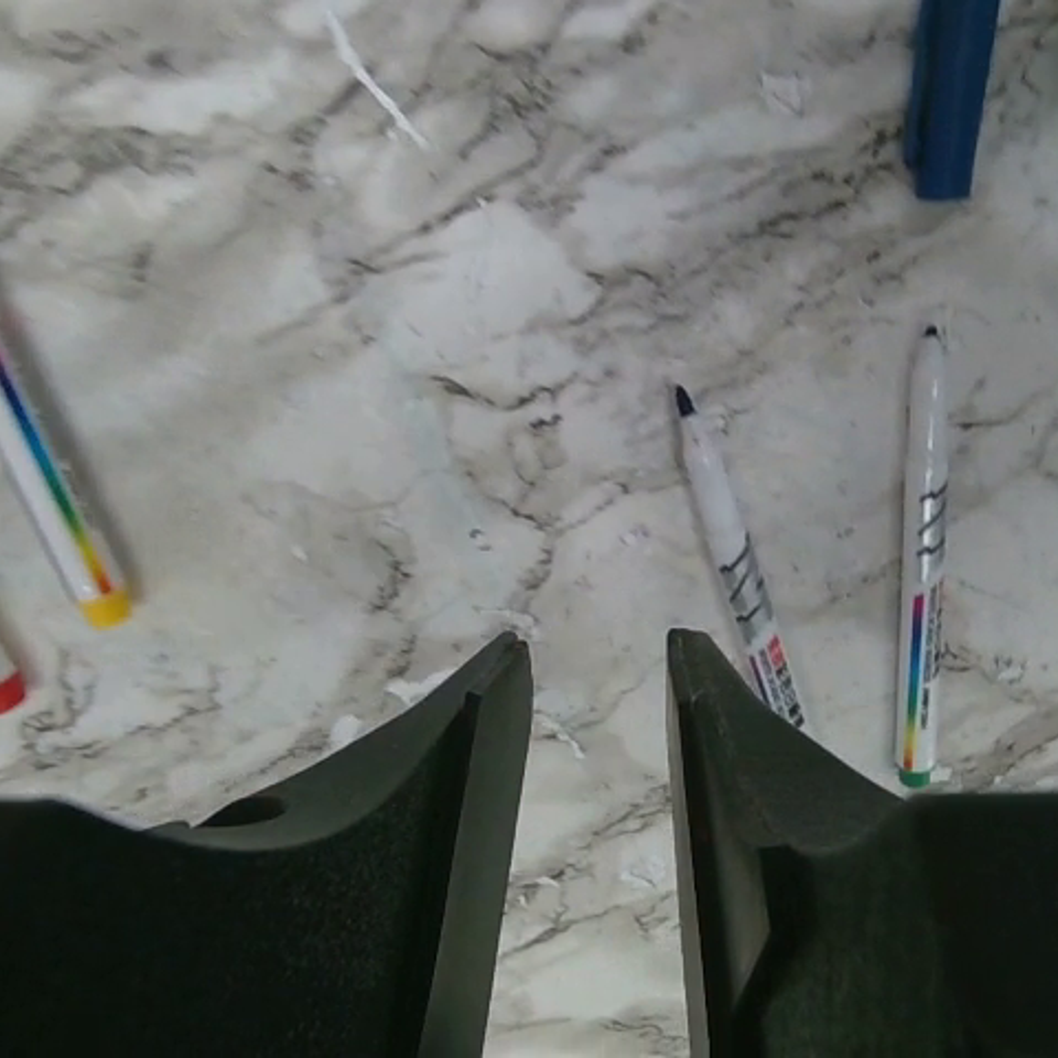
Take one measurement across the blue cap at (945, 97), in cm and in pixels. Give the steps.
Physical size ≈ 1.4 cm
Opposite edges: (912, 92), (982, 103)
Apparent size = sqrt((982 - 912)^2 + (103 - 92)^2) = 71 px
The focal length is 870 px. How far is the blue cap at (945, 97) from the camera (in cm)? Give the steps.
Depth = focal length * physical size / apparent size = 870 * 1.4 / 71 = 17.2 cm
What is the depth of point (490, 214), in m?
0.17
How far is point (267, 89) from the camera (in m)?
0.16
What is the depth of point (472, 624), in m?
0.21
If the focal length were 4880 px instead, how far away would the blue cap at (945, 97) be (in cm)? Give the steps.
Depth = focal length * physical size / apparent size = 4880 * 1.4 / 71 = 96.2 cm
